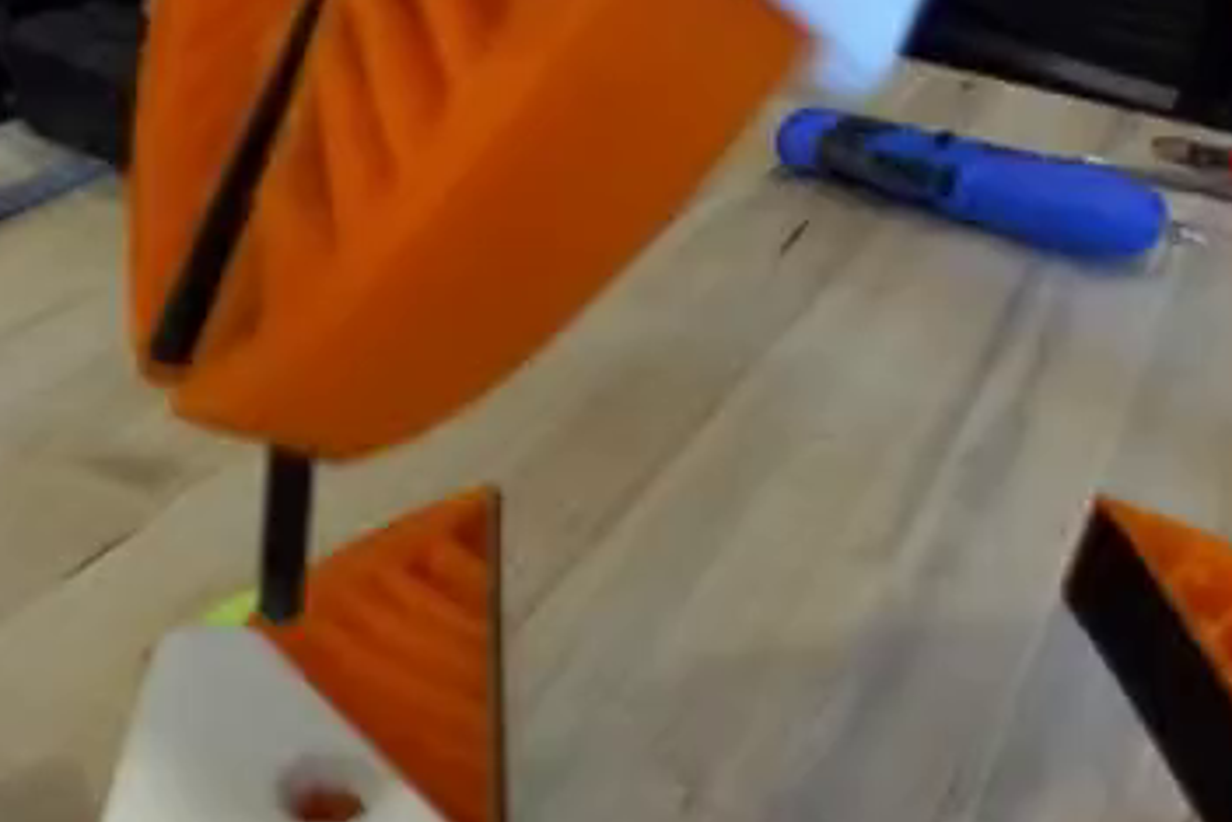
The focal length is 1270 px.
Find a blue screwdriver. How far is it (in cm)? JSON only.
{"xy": [1065, 208], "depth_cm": 65.4}
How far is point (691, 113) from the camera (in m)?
0.092
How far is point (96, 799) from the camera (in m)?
0.349
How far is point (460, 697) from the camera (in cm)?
12.7
